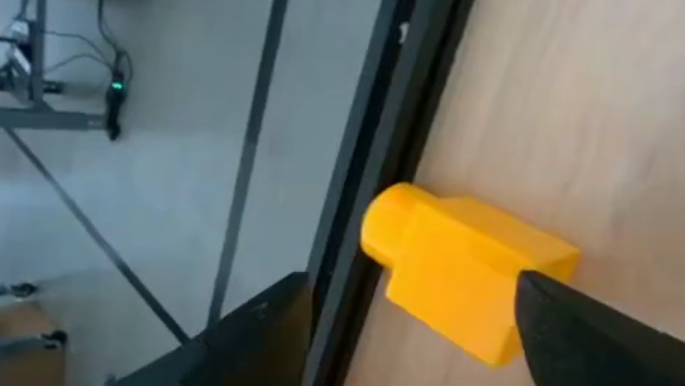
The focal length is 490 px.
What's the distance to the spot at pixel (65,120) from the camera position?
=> 217 centimetres.
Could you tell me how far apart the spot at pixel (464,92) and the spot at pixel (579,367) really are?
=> 9 centimetres.
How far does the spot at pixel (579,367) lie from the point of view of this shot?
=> 8 centimetres.
